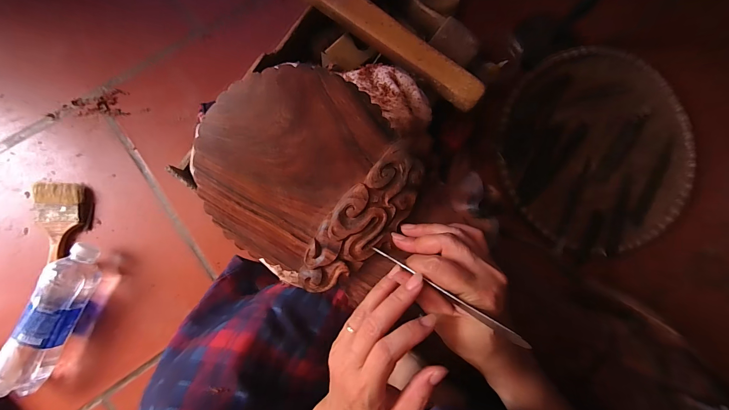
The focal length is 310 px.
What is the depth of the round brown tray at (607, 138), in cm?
53.3
